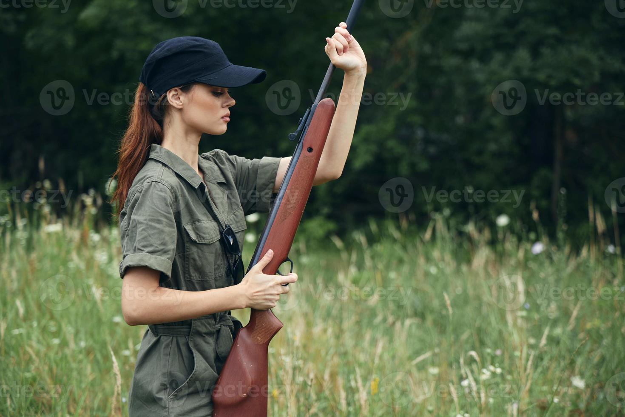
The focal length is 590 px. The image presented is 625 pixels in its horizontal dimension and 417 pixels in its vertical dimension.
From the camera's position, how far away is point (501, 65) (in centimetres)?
721

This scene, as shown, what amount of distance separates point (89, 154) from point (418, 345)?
7.42 metres

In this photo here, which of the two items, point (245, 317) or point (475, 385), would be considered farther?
point (245, 317)

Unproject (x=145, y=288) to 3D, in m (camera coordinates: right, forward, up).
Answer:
(-0.49, 1.71, -0.23)

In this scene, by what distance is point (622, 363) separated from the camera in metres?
3.50

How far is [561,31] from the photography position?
7008 mm

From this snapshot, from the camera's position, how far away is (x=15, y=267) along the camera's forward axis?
4324 millimetres

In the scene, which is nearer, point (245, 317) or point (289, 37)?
point (245, 317)

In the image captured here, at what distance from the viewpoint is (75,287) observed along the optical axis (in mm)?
4219

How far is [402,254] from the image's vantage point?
5875mm

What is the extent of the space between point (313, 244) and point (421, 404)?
4986 millimetres

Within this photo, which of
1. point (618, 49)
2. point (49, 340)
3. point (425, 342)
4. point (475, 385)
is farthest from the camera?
point (618, 49)

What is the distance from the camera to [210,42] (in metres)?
1.96

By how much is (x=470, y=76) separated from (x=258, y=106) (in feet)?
10.3

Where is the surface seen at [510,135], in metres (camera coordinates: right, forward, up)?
(2.79, 8.25, 1.02)

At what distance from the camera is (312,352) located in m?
3.63

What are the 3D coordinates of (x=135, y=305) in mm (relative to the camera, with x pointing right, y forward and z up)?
(-510, 1690, -281)

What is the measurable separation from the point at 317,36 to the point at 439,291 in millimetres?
4728

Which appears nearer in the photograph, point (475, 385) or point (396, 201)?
point (475, 385)

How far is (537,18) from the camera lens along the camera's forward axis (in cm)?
704

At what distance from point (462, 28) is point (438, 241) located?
3.51m

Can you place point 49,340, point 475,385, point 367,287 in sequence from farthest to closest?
point 367,287 > point 49,340 > point 475,385

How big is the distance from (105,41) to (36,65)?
214cm
